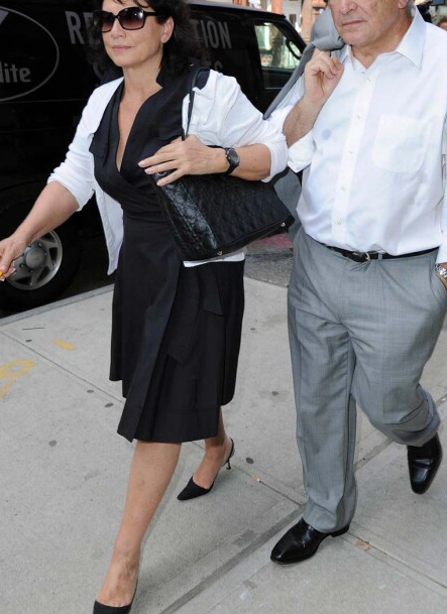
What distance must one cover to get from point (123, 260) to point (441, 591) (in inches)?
57.8

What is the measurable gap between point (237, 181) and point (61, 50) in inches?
129

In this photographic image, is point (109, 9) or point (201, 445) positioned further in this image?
point (201, 445)

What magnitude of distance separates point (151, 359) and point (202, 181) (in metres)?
0.56

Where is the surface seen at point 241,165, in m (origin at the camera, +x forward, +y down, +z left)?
(2.12, -0.42, -0.05)

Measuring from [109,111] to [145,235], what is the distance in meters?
0.41

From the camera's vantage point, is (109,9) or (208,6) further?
(208,6)

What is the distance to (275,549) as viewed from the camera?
97.2 inches

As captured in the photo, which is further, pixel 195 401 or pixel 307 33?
pixel 307 33

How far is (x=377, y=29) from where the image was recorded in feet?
6.72

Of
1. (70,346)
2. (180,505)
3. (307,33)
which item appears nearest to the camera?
(180,505)

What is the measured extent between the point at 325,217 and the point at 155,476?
971 mm

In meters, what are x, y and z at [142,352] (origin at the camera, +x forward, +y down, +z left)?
(2.24, 0.14, 0.25)

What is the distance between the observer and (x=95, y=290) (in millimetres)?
5194

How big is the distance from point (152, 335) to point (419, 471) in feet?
4.03

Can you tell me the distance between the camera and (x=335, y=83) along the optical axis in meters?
2.20

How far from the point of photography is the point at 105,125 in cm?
224

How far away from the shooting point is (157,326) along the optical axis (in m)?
2.20

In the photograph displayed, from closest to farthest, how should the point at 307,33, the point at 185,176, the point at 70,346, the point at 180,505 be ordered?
the point at 185,176 → the point at 180,505 → the point at 70,346 → the point at 307,33

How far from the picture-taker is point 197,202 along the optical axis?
6.67ft

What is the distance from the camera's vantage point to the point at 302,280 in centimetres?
240

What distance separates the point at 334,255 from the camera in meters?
2.30

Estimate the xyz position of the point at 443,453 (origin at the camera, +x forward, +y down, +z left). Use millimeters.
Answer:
(3061, 618, -931)
